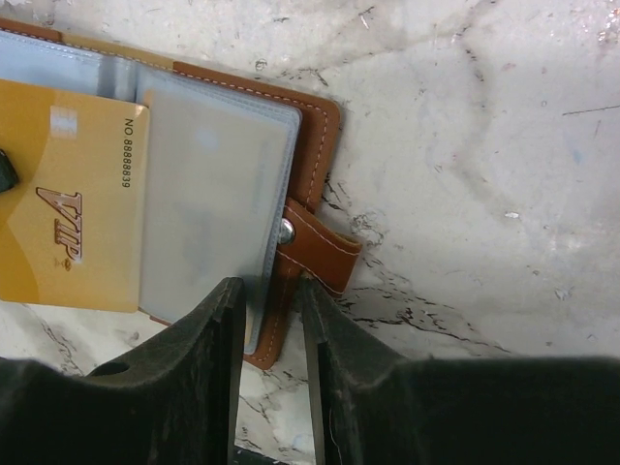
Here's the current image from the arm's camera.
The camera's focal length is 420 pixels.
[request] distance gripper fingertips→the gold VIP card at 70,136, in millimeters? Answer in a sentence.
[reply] The gold VIP card at 70,136 lies roughly 87 mm from the fingertips.
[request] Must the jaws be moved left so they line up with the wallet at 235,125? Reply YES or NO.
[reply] YES
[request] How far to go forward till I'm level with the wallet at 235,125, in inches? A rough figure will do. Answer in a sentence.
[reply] Measured along the approach axis, the fingertips are short of the wallet at 235,125 by 1 in.
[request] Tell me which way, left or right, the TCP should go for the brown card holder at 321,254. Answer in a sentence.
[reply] Relative to my fingers, the brown card holder at 321,254 is on my right.
